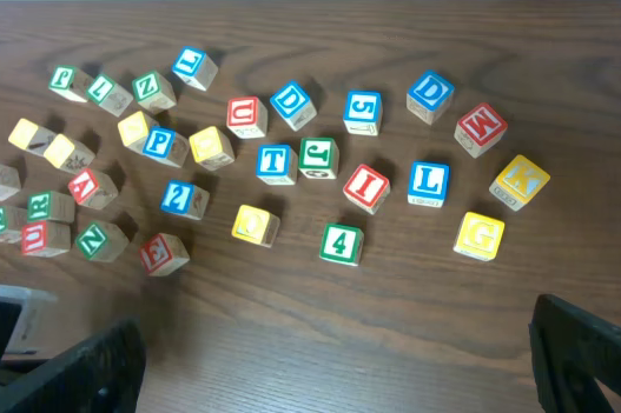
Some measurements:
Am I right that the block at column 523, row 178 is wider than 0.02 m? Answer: Yes
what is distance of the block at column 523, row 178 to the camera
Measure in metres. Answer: The z-distance from the camera to the block at column 523, row 178 is 0.301 m.
